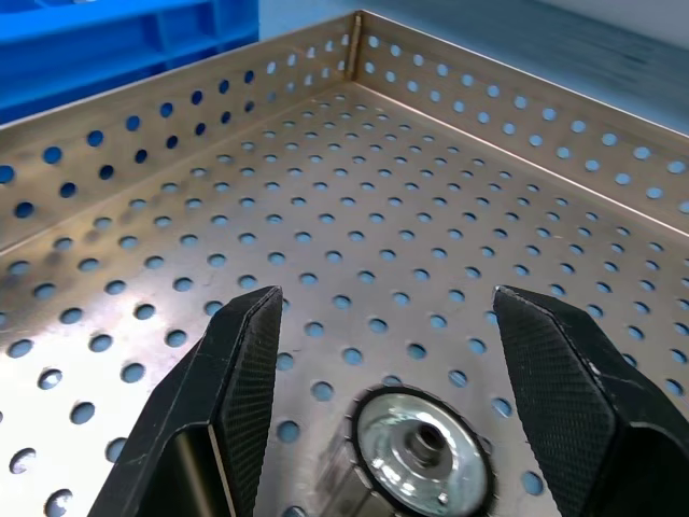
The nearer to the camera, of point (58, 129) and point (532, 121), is point (58, 129).
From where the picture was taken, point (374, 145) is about 215 mm away.
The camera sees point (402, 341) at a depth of 135 mm.
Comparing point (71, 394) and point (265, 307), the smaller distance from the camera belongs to point (265, 307).
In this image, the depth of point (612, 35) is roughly 395 mm.
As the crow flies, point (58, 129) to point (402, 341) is 132 mm.
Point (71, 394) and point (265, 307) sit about 67 mm from each other.
